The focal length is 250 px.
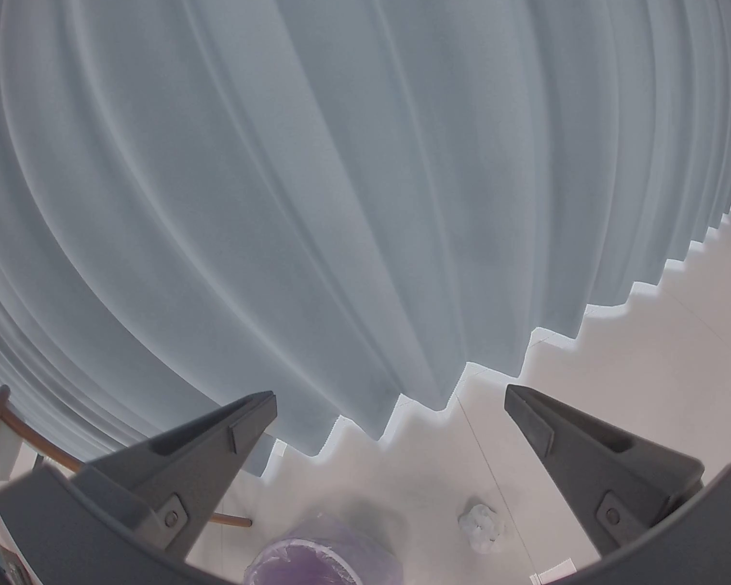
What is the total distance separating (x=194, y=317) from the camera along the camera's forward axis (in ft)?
1.23

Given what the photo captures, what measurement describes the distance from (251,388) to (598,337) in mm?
849

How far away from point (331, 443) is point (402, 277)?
1.862 feet

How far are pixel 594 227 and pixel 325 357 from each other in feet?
1.68

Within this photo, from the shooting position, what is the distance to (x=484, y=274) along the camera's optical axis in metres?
0.38

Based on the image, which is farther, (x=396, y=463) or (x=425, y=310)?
(x=396, y=463)

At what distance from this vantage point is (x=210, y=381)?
40.1 cm

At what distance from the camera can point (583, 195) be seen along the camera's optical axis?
28.0 cm

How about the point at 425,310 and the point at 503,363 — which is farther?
the point at 503,363

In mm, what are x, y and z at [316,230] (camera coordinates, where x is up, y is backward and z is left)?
(77, -306, 63)

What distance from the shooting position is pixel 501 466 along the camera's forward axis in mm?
435

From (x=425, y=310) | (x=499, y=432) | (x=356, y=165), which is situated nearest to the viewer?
(x=356, y=165)

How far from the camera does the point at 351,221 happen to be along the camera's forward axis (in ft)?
0.85

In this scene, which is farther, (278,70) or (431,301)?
(431,301)

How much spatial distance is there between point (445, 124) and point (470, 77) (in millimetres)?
61

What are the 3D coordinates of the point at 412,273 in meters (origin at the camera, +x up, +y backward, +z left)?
(0.025, -0.334, -0.063)

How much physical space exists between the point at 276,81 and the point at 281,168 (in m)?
0.10

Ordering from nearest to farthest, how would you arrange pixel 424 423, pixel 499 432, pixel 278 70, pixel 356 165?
pixel 278 70 → pixel 356 165 → pixel 499 432 → pixel 424 423

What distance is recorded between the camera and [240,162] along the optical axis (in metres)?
0.27

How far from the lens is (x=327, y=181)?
0.23 meters

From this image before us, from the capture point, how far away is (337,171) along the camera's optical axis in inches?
8.80

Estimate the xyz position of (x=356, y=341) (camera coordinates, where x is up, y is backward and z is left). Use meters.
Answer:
(-0.092, -0.469, 0.018)

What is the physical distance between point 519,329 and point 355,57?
0.50 meters
